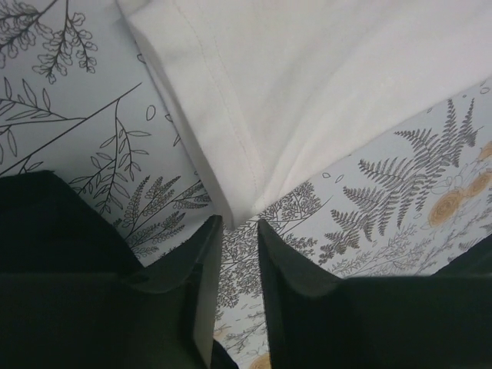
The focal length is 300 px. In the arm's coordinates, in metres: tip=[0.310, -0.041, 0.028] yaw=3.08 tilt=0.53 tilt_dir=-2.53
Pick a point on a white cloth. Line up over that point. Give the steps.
White cloth: at (275, 88)
Where the gripper would land: (235, 221)
Error right in the picture ~ 0.026 m
Error up in the picture ~ 0.060 m
Picture right, in the arm's axes = (cos(yaw), sin(yaw)) = (cos(3.08), sin(3.08)) = (-0.998, 0.062)
Picture up, in the arm's axes = (-sin(yaw), cos(yaw)) = (-0.062, -0.998)
Move = error right * picture right + error up * picture up = 0.026 * (-0.998, 0.062) + 0.060 * (-0.062, -0.998) = (-0.030, -0.058) m
New position = tip + move = (0.310, -0.041) + (-0.030, -0.058) = (0.280, -0.099) m
Distance to move = sqrt((-0.030)**2 + (-0.058)**2) = 0.065 m
Lined up already (within 0.02 m)? 0.065 >= 0.02, so no
